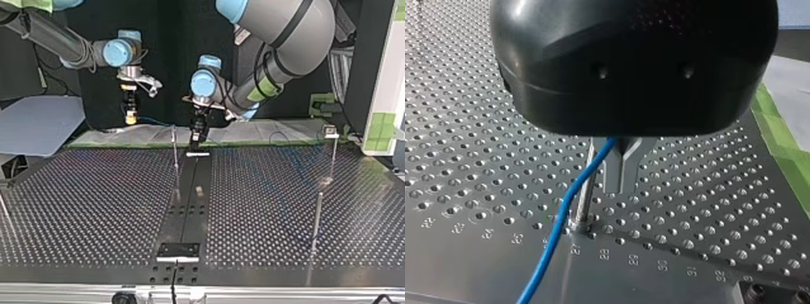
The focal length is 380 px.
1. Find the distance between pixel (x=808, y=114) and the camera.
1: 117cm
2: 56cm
2
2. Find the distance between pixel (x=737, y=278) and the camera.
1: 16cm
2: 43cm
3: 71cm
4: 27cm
4
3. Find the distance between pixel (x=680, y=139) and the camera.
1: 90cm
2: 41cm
2
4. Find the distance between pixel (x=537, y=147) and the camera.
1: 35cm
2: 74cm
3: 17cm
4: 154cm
1
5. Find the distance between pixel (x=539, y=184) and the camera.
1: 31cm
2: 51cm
1
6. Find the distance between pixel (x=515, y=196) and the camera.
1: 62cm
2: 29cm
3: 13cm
2
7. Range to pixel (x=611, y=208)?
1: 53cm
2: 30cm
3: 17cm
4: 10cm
2
